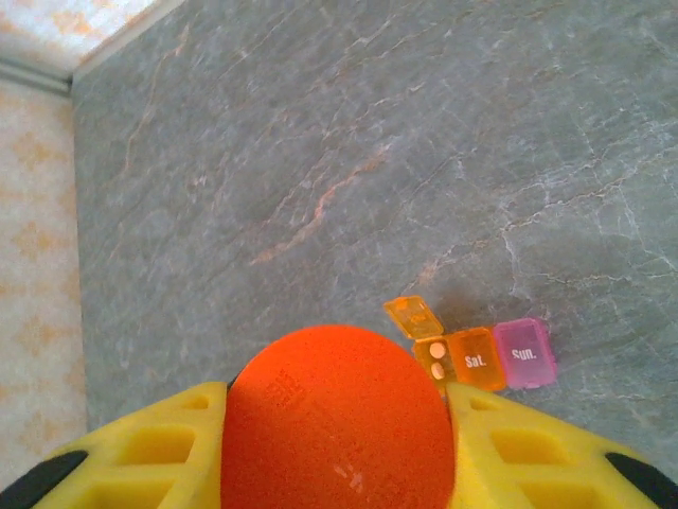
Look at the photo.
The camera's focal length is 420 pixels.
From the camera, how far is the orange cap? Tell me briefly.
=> Close to 3.0 inches.
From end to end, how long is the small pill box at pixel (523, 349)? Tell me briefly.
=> About 1.6 inches, I think.
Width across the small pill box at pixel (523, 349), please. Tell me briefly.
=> Just about 1.1 inches.
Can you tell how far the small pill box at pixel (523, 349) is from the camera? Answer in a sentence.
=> Its depth is about 9.8 inches.
